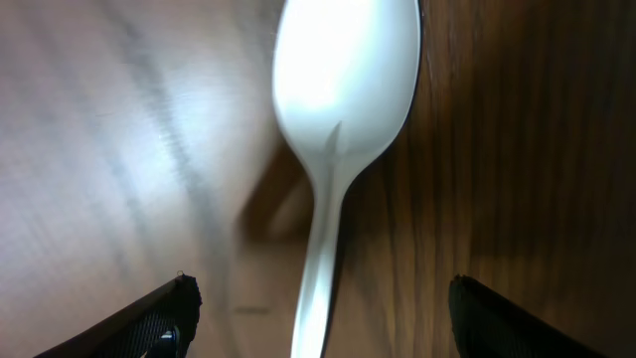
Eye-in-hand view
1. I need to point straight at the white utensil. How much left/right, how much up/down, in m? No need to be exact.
0.01 m right and 0.07 m up
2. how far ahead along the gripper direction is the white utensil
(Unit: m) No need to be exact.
0.02 m
